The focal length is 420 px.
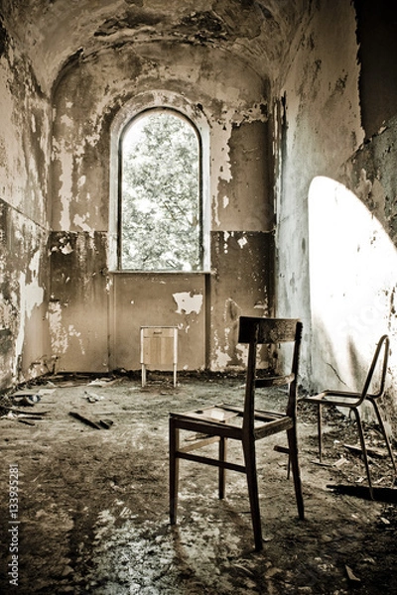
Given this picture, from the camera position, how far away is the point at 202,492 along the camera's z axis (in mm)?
2334

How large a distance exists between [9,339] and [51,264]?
5.77ft

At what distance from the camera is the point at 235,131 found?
6594 mm

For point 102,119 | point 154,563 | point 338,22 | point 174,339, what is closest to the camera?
point 154,563

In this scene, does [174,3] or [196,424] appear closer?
[196,424]

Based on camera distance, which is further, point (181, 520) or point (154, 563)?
point (181, 520)

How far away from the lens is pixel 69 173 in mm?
6469

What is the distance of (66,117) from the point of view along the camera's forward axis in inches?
257

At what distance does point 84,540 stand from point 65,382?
4223 mm

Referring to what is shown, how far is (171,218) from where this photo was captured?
21.9 feet

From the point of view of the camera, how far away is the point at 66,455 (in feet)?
9.60

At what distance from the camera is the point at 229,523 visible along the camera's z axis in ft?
6.48

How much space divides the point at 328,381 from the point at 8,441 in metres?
2.94

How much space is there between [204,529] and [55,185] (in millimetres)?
5778

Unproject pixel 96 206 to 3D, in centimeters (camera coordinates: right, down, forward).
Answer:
(-157, -140, 643)

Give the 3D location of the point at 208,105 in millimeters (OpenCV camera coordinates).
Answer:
(165, -3036, 6605)

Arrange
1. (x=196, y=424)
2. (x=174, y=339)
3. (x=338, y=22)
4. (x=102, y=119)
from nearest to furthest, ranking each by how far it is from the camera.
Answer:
(x=196, y=424), (x=338, y=22), (x=174, y=339), (x=102, y=119)

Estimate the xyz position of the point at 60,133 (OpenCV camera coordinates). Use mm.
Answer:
(-2150, -2551, 6488)

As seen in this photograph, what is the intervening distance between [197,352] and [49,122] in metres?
4.16

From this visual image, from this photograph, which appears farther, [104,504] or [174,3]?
[174,3]

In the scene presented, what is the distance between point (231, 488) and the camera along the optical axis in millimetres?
2391

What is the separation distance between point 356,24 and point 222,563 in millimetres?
3989

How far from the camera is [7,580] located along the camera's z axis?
152 cm
